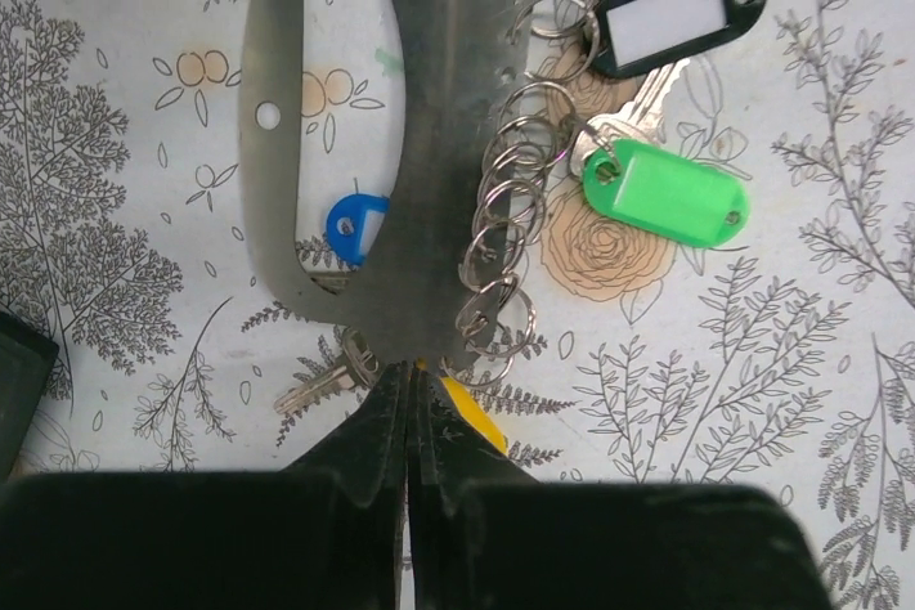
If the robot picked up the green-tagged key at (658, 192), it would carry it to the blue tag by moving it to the left in the frame.
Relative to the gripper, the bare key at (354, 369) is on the left.
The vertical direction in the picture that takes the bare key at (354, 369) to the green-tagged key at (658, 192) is up.
